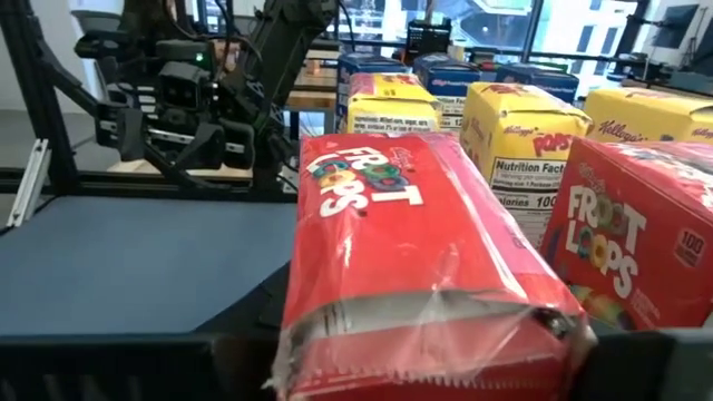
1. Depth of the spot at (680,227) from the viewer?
About 84 mm from the camera.
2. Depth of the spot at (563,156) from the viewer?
About 167 mm from the camera.
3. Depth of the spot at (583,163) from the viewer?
About 126 mm from the camera.
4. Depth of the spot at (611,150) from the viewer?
About 113 mm from the camera.
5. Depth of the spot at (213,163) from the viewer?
About 457 mm from the camera.
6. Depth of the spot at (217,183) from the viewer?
About 709 mm from the camera.
